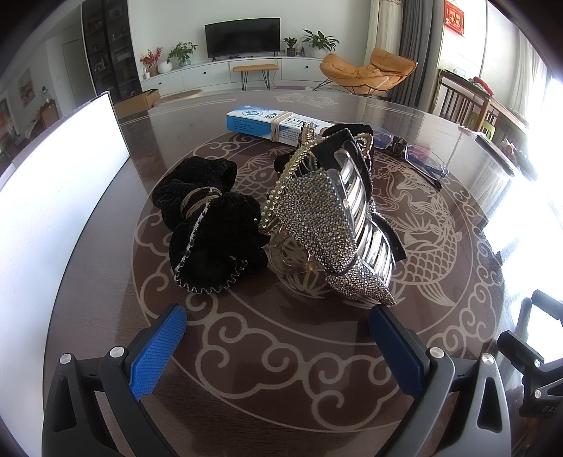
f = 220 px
Q: The point at (99, 253) or the point at (165, 109), which one's closer?
A: point at (99, 253)
Q: What's the depth to the point at (391, 337)? (Unit: mm) Digits only.
A: 81
Q: Estimate the distance that separates the point at (165, 109) and the point at (198, 254). (Unit: mm) Digits only.
A: 422
Q: The point at (228, 260) to the point at (391, 337), how far? (Unit: mm) Digits only.
A: 89
